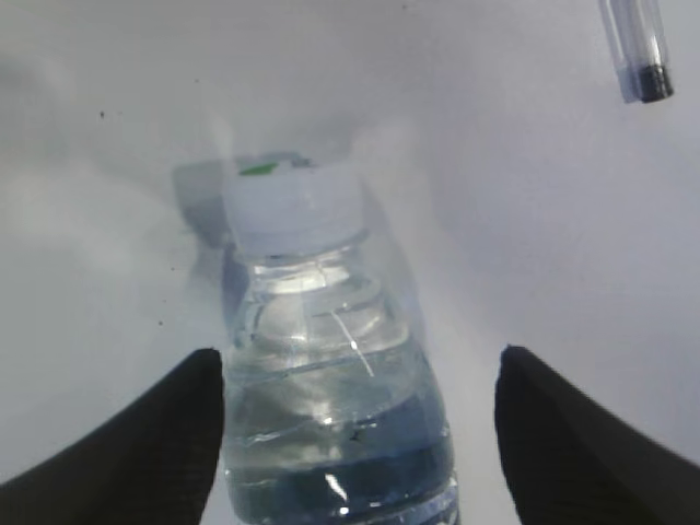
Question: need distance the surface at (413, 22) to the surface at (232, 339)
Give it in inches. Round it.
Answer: 4

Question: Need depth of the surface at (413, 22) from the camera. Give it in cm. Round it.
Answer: 15

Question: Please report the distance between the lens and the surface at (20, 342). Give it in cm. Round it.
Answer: 16

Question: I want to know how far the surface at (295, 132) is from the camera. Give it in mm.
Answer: 151

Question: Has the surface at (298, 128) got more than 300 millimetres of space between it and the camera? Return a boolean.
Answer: False

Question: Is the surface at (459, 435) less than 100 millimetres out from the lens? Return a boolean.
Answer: False

